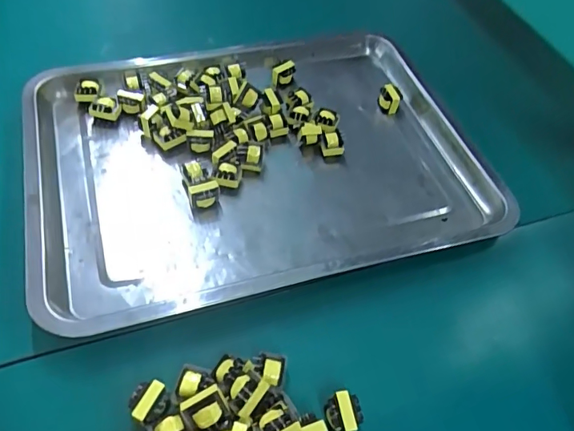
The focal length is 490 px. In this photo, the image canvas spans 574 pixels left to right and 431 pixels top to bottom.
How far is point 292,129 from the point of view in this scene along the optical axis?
0.468 metres

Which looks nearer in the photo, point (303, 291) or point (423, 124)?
point (303, 291)

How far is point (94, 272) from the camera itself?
36.4cm

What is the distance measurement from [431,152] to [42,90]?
0.376m

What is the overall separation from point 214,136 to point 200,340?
0.620ft

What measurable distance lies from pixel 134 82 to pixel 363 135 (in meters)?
0.230

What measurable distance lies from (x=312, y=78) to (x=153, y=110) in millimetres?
176

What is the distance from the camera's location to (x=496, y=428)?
0.340m

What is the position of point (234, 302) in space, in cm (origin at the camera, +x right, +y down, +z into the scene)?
(-3.7, 6.1, 34.4)

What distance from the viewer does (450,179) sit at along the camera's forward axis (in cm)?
45.5

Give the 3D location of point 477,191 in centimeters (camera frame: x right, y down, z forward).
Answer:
(17.1, -2.1, 43.8)

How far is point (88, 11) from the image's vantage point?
79.4 cm

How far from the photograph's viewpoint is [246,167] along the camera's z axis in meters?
0.435

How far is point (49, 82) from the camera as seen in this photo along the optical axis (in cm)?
45.9

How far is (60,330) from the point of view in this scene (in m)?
0.316

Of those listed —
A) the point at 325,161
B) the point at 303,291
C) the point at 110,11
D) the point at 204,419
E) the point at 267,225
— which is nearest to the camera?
the point at 204,419

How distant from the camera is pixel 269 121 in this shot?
0.456 metres

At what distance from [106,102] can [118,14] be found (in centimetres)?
42.0

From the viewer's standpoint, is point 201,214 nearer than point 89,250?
No

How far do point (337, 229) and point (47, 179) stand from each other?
26.0 centimetres

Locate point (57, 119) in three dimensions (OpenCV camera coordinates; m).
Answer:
(-0.216, -0.090, 0.458)

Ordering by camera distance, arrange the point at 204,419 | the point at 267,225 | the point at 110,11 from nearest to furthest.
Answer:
the point at 204,419 → the point at 267,225 → the point at 110,11

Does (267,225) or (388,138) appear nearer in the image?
(267,225)
